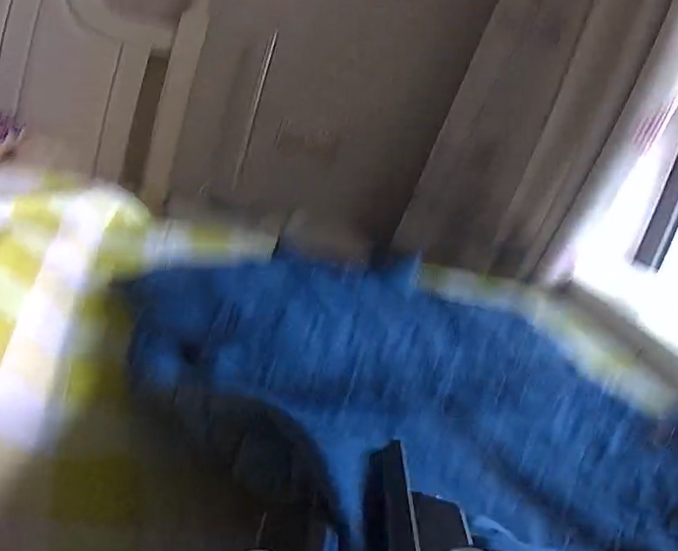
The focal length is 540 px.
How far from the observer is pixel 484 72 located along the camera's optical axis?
1205mm

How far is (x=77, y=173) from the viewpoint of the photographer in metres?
1.11

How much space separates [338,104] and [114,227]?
90.2 centimetres

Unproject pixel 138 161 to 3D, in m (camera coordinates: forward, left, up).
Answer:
(1.258, 0.498, 0.291)

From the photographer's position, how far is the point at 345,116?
1.42 m

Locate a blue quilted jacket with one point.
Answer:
(453,380)

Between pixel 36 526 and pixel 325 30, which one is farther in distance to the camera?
pixel 325 30

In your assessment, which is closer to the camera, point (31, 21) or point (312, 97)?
point (31, 21)

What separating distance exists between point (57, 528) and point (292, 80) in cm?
126.3

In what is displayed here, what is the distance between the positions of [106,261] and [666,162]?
4.137 ft

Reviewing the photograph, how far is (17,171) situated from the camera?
0.56 metres

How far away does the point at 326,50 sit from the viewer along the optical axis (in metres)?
1.32

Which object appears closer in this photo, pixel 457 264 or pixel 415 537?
pixel 415 537

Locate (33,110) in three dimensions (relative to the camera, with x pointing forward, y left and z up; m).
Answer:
(1.112, 0.739, 0.413)

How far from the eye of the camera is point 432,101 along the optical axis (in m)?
1.47

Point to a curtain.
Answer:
(618, 41)

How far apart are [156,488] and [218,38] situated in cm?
118.6

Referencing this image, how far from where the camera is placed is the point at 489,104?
3.948 ft

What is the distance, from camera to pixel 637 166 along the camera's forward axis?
831mm
